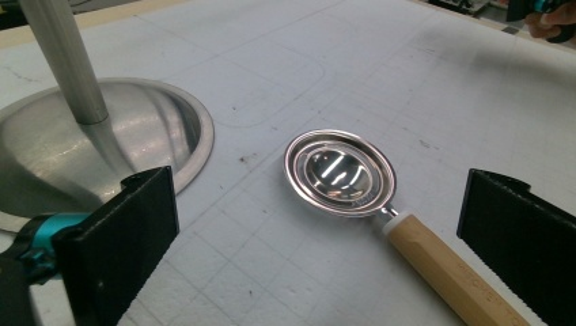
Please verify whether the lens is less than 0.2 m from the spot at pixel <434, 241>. Yes.
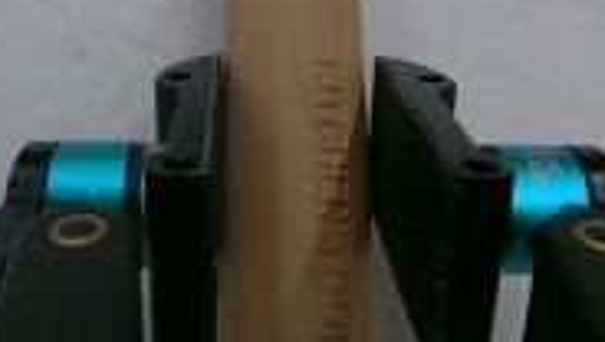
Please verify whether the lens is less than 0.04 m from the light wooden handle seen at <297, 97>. No.
